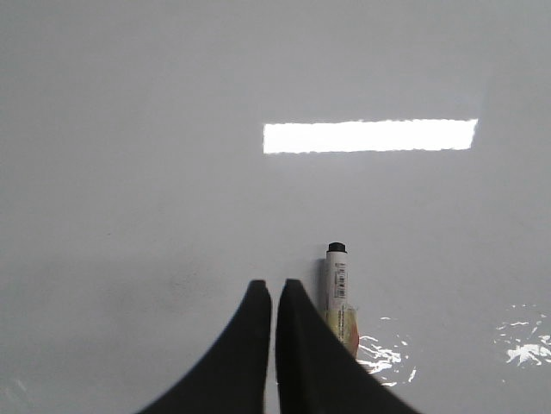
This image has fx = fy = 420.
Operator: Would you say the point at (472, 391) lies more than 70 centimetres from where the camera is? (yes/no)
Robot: No.
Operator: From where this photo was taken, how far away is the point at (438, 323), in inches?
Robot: Estimated at 13.1 inches.
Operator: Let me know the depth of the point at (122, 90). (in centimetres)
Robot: Around 36.1 centimetres.
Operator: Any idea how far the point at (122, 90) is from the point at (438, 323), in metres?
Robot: Looks like 0.318 metres.
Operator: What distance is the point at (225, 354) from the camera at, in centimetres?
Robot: Around 7.7 centimetres.
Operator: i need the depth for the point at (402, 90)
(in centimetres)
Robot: Roughly 38.2 centimetres.
